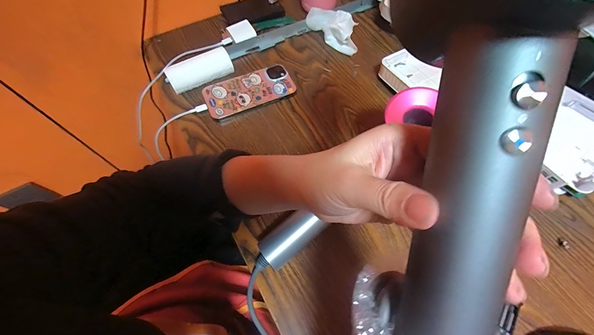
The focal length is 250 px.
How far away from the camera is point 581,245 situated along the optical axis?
31.3 cm

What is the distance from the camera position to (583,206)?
0.34m

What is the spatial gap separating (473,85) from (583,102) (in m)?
0.45

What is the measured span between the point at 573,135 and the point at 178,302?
63.6 cm

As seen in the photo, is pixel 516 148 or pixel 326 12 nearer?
pixel 516 148

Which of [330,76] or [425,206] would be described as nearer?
[425,206]

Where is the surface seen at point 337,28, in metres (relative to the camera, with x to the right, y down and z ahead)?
(0.071, -0.239, 0.440)

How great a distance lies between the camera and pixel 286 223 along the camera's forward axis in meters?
0.29

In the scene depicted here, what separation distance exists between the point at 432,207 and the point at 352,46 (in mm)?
423

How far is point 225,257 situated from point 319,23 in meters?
0.47

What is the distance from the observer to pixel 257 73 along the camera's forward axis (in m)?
0.42

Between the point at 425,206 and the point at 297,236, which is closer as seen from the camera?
the point at 425,206

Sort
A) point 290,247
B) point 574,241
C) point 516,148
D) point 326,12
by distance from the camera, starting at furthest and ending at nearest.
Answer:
point 326,12 > point 574,241 > point 290,247 > point 516,148

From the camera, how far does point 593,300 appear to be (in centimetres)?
28.8

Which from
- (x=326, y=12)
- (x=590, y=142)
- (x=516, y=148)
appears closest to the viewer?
(x=516, y=148)

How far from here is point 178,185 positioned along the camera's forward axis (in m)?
0.29

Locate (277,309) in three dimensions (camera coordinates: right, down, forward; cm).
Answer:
(-2.1, 15.7, 28.2)

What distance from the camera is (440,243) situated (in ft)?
0.34

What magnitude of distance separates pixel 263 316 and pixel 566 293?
37.7cm

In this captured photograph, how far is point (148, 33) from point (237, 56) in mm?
157

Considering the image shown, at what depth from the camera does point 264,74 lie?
1.387 ft

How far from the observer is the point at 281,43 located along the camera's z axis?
467 millimetres

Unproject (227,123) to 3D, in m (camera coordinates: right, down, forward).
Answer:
(-0.109, -0.069, 0.400)
